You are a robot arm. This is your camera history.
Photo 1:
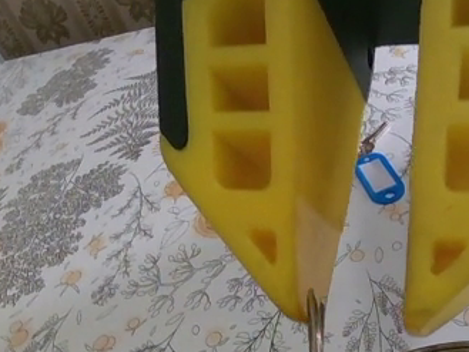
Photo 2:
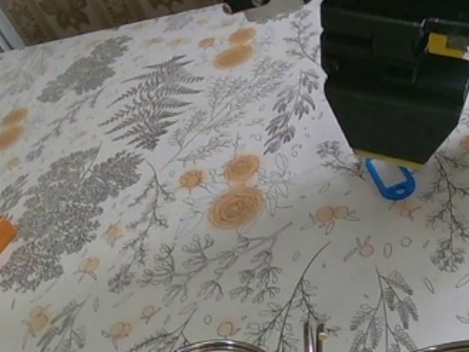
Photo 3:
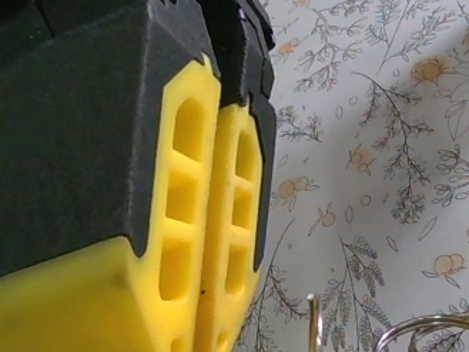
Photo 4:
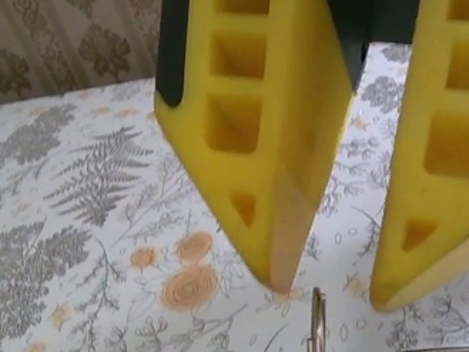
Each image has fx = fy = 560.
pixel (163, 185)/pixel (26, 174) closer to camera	pixel (163, 185)
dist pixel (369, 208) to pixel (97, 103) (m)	0.387
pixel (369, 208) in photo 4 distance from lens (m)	0.388
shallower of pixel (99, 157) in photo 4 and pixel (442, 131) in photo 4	pixel (442, 131) in photo 4
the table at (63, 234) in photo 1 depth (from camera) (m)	0.415
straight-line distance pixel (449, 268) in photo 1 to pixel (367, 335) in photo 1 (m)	0.196
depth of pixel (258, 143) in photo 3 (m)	0.127
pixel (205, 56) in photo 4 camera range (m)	0.101
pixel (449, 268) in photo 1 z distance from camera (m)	0.079
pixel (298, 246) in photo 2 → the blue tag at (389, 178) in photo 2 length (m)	0.073
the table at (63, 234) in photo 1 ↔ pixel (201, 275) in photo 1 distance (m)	0.132
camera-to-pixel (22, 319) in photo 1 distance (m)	0.359
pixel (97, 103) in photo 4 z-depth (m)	0.664
